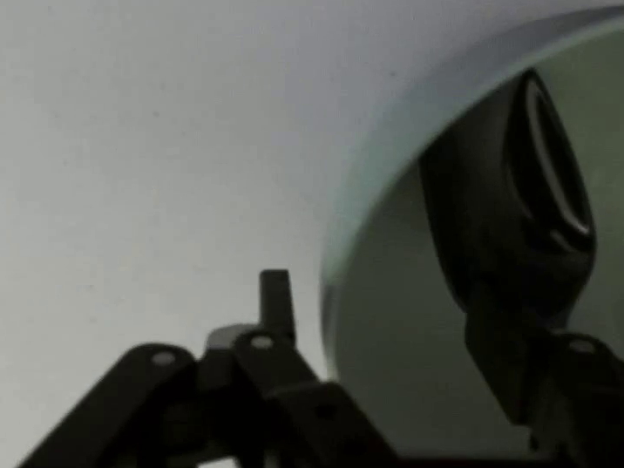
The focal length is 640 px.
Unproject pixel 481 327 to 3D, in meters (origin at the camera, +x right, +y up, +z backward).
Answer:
(0.043, -0.024, -0.166)

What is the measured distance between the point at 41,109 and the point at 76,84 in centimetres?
1.4

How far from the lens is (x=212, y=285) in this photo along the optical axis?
0.240m

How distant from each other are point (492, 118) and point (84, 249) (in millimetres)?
143

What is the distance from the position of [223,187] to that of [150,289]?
4.9cm

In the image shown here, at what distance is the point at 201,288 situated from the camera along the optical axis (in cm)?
23.9

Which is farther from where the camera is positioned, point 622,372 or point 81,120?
point 81,120

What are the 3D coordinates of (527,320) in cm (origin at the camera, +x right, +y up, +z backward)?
(4.7, -1.9, -14.2)

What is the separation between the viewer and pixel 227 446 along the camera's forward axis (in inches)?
4.69

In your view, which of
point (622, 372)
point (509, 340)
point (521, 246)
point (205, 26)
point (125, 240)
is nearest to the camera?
point (622, 372)

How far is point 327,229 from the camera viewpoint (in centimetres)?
23.8

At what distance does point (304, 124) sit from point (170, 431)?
132mm

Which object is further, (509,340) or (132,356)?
(509,340)

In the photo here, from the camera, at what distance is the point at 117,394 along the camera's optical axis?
0.105 metres

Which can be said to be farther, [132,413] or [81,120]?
[81,120]

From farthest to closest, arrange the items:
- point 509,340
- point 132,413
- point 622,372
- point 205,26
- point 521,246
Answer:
point 205,26 > point 521,246 > point 509,340 > point 622,372 > point 132,413

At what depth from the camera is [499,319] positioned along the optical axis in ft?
0.501

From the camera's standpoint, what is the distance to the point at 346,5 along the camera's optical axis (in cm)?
20.4

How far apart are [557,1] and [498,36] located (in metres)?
0.026

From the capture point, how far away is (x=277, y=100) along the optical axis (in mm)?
213

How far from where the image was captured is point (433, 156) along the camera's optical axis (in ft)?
0.599

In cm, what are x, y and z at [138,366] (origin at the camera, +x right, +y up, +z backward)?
(-3.1, -2.4, -11.3)

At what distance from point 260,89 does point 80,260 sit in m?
0.088
